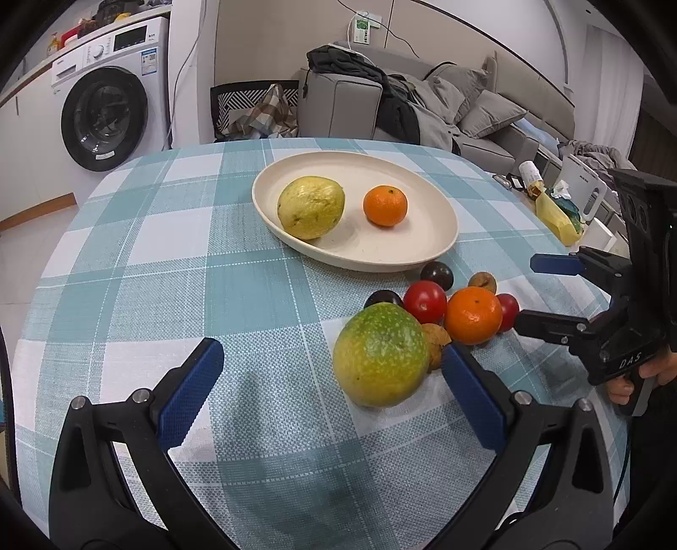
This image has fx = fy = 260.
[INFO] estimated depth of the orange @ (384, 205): 0.22 m
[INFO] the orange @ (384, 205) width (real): 0.04 m
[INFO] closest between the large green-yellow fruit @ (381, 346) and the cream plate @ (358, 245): the large green-yellow fruit
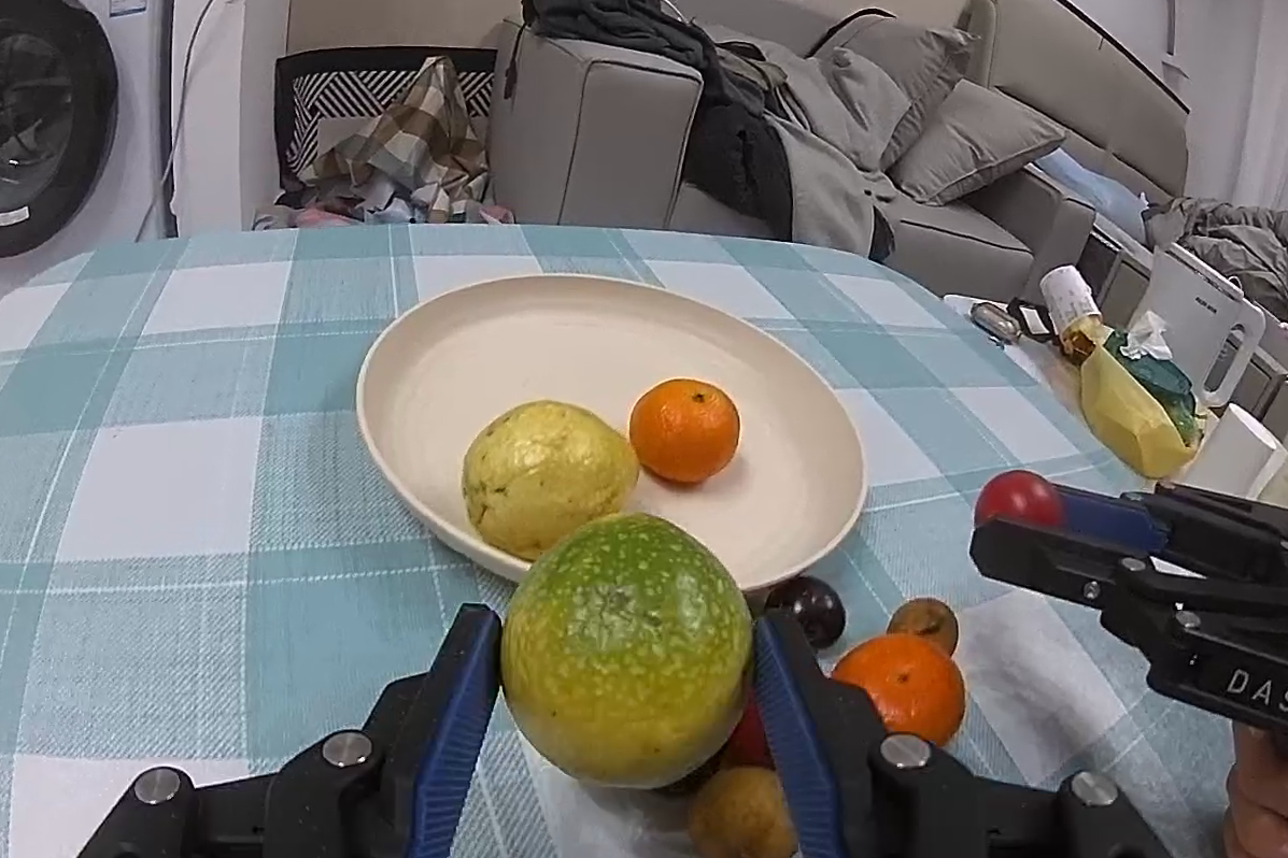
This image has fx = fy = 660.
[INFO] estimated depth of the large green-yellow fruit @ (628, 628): 0.10 m
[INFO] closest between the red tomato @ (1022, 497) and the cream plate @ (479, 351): the red tomato
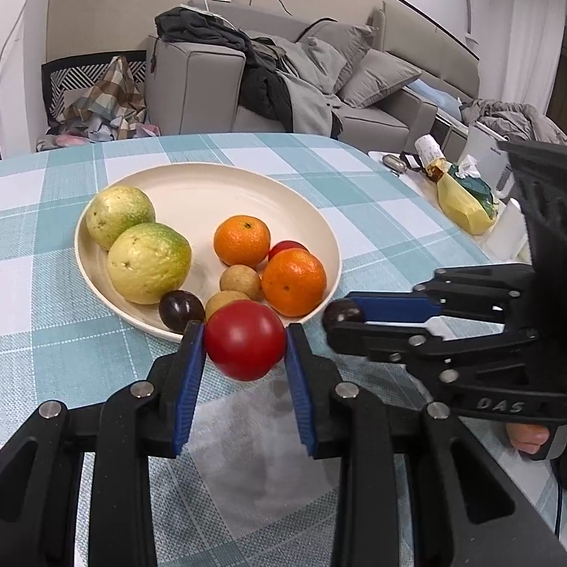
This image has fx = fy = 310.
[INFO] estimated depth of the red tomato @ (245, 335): 0.11 m
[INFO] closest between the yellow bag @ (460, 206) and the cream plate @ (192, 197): the cream plate
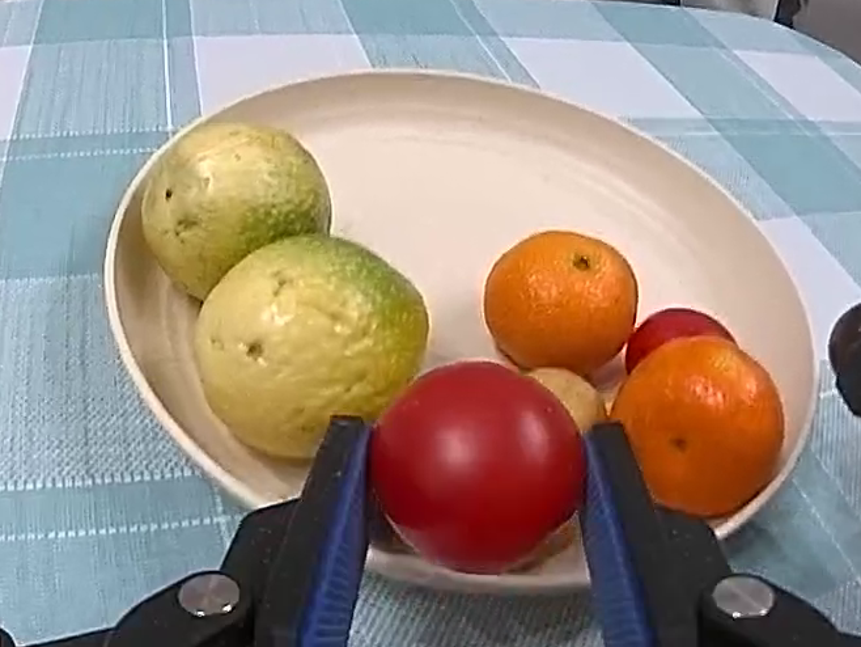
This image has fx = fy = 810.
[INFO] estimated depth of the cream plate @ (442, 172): 0.28 m
